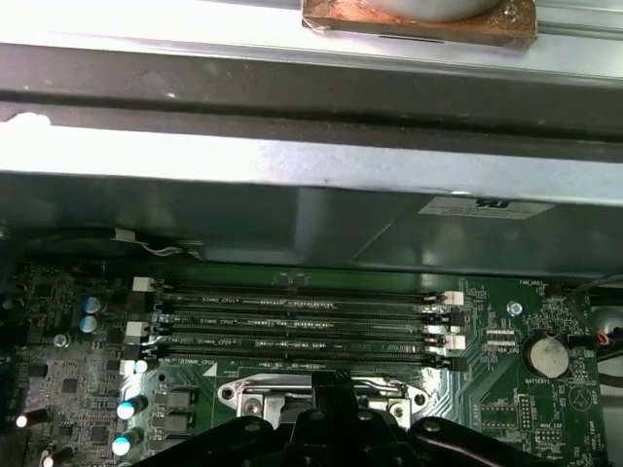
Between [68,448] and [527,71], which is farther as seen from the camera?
[527,71]

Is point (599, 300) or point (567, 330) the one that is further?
point (599, 300)

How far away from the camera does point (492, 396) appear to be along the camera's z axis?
193mm

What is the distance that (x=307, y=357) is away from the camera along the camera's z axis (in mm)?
190

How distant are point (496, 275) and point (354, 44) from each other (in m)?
0.171

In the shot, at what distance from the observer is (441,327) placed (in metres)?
0.188

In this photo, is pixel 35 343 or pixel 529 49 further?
pixel 529 49

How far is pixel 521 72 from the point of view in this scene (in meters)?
0.259

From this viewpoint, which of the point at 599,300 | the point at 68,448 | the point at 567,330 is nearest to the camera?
the point at 68,448

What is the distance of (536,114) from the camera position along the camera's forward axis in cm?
5.6

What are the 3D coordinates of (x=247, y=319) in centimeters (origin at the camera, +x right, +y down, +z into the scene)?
(-3.1, 4.1, 19.3)

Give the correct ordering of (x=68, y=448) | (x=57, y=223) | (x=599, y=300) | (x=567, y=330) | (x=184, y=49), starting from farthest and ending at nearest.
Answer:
(x=184, y=49), (x=599, y=300), (x=567, y=330), (x=68, y=448), (x=57, y=223)

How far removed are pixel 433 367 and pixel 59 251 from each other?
189 millimetres

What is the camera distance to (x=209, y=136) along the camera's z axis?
0.054 m

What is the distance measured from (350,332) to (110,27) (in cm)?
24.2

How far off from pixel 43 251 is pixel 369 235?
15.7 centimetres

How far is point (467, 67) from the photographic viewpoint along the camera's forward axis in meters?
0.257

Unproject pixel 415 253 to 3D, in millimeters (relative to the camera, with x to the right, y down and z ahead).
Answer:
(43, 7, 159)

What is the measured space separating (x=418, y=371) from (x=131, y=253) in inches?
5.97

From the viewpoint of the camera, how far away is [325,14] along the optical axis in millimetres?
248

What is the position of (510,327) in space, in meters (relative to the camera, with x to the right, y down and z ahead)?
(0.105, 0.047, 0.201)

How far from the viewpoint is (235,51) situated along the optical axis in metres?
0.249

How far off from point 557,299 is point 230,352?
0.573 ft
